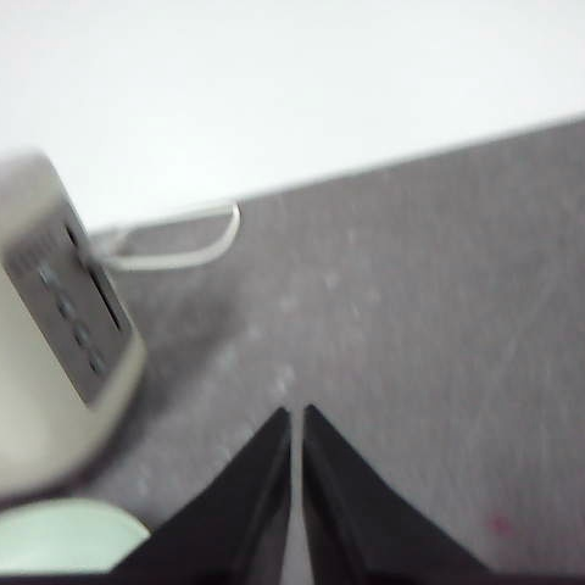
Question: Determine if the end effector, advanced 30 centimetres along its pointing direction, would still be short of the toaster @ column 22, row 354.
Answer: nope

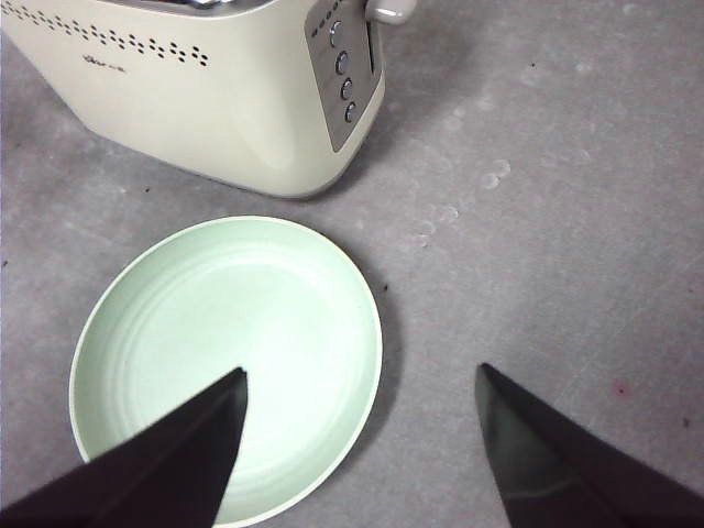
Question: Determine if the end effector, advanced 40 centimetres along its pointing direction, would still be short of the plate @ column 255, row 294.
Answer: nope

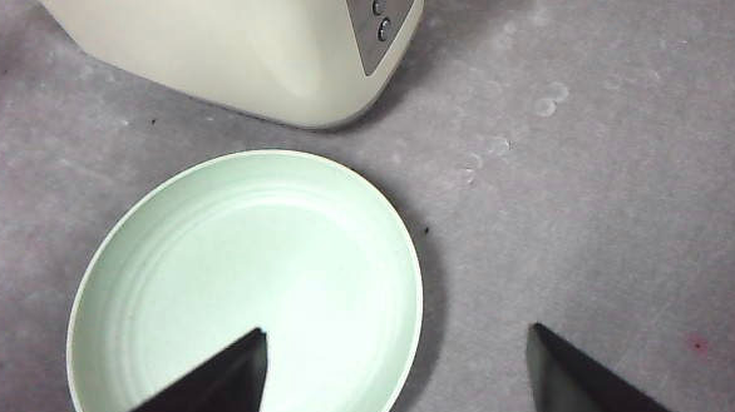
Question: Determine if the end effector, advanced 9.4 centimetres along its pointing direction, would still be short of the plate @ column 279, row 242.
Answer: yep

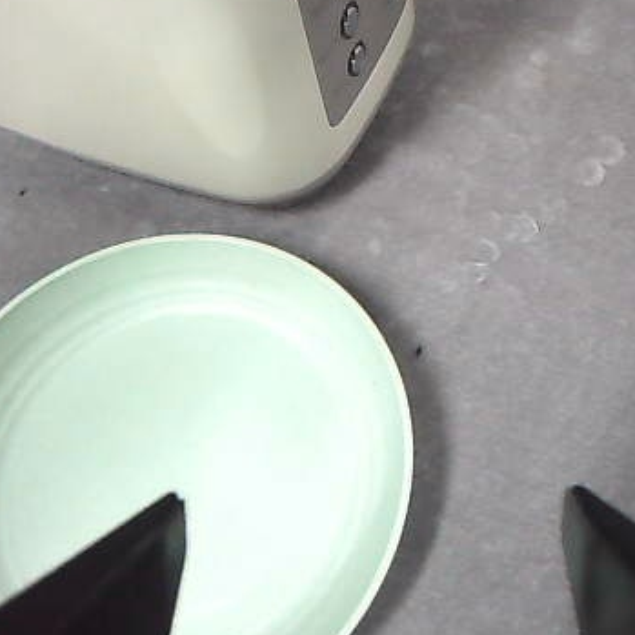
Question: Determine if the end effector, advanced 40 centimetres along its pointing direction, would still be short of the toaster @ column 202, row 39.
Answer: nope

